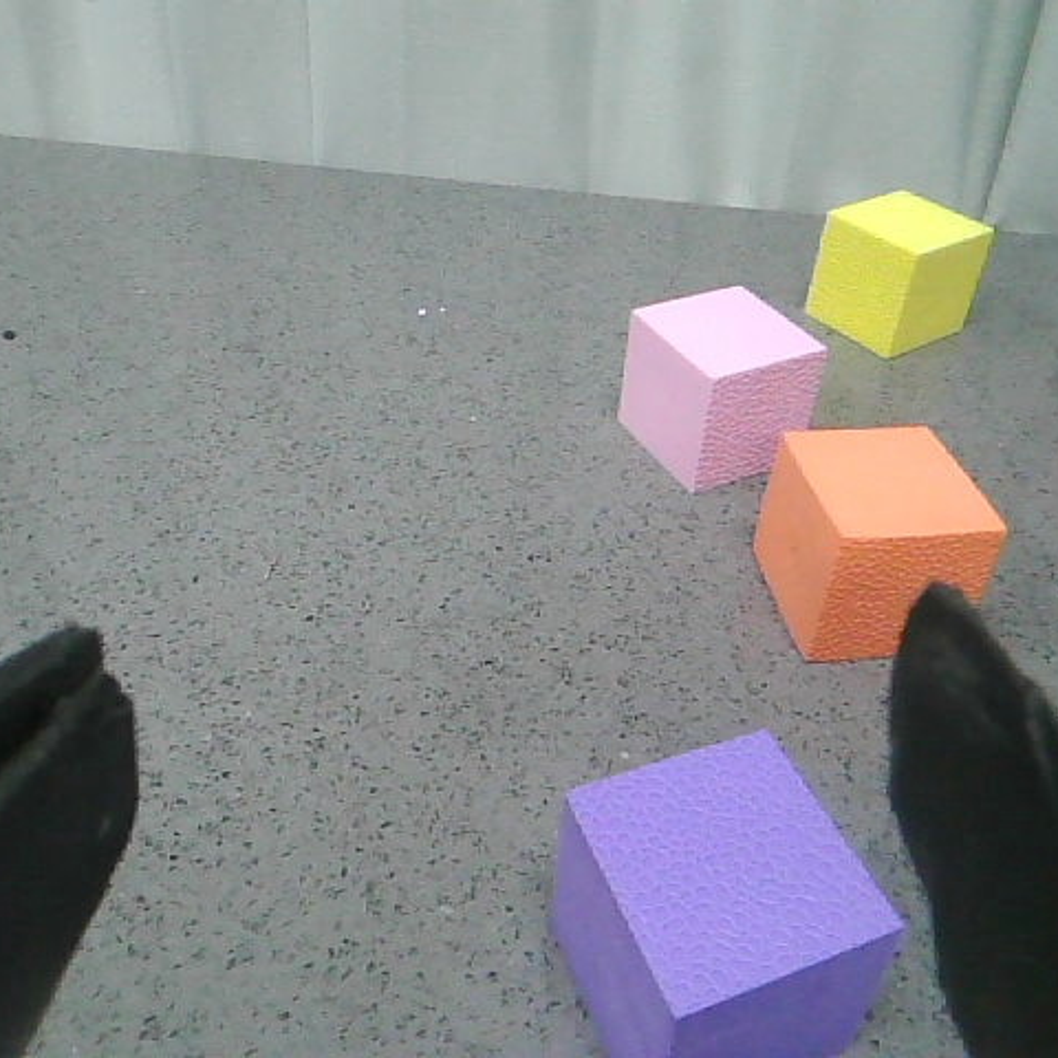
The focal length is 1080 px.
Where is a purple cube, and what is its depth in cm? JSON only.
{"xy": [728, 904], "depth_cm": 24.9}
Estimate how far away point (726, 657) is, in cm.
39.1
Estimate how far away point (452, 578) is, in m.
0.416
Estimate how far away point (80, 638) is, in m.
0.089
